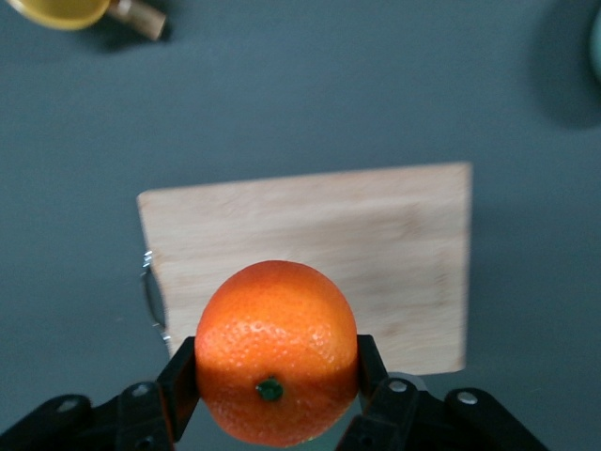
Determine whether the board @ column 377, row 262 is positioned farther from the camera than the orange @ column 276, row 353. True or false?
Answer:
true
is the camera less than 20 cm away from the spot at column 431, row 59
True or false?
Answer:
false
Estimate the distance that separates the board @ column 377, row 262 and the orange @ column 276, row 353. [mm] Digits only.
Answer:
274
